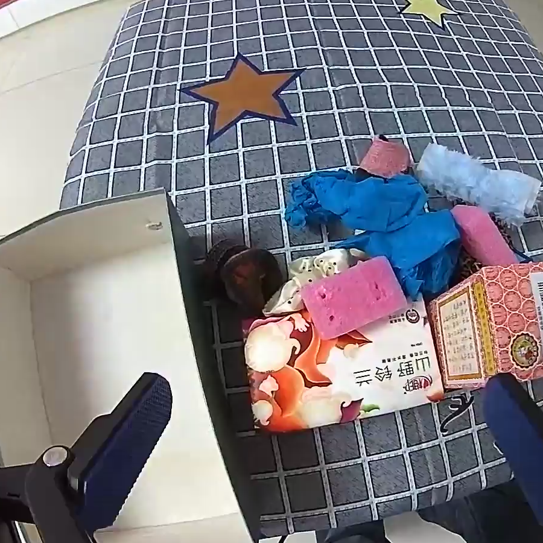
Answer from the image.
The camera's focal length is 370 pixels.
Turn the image a quarter turn counterclockwise. Which of the pink sponge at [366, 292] or the orange star would then be further left? -> the orange star
If a banner gradually covered the image from the top down, which of the pink sponge or the orange star would be hidden first? -> the orange star
After a horizontal flip of the picture, would the pink sponge sit further to the left or right than the orange star? -> left
Would a gripper entering from the right border of the photo reach the pink patterned box at [490, 323] sooner than one entering from the left border? -> yes
The pink sponge lands on which side, right or left, if the image is flipped top-to-bottom? -> right
If the orange star were put where the pink sponge is and the pink sponge where the orange star is, would the pink sponge be moving away from the camera? -> yes
